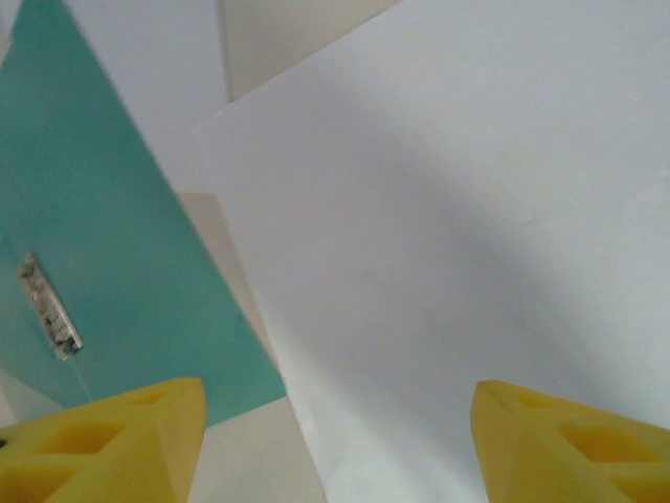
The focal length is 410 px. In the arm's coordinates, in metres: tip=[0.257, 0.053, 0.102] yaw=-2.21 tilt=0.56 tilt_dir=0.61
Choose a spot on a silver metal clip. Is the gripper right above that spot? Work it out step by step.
Silver metal clip: at (52, 314)
Where the gripper would land: (452, 278)
Gap right in the picture ≈ -0.349 m
Gap up in the picture ≈ -0.104 m
Picture right, in the arm's axes = (cos(yaw), sin(yaw)) = (cos(-2.21), sin(-2.21)) = (-0.597, -0.803)
Picture up, in the arm's axes = (-sin(yaw), cos(yaw)) = (0.803, -0.597)
Move = gap right × picture right + gap up × picture up = -0.349 × (-0.597, -0.803) + (-0.104) × (0.803, -0.597) = (0.125, 0.342) m
Goal = tip + move = (0.257, 0.053) + (0.125, 0.342) = (0.382, 0.395) m
Distance to move = √(0.125² + 0.342²) = 0.364 m
Lined up (within 0.02 m)? 0.364 ≥ 0.02, so no
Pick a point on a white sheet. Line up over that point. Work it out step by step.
White sheet: at (443, 191)
Where the gripper would land: (452, 278)
Gap right in the picture ≈ -0.006 m
Gap up in the picture ≈ 0.035 m
Picture right, in the arm's axes = (cos(yaw), sin(yaw)) = (cos(-2.21), sin(-2.21)) = (-0.597, -0.803)
Picture up, in the arm's axes = (-sin(yaw), cos(yaw)) = (0.803, -0.597)
Move = gap right × picture right + gap up × picture up = -0.006 × (-0.597, -0.803) + 0.035 × (0.803, -0.597) = (0.032, -0.016) m
Goal = tip + move = (0.257, 0.053) + (0.032, -0.016) = (0.289, 0.037) m
Distance to move = √(0.032² + (-0.016)²) = 0.036 m
Lined up already (within 0.02 m)? 0.036 ≥ 0.02, so no
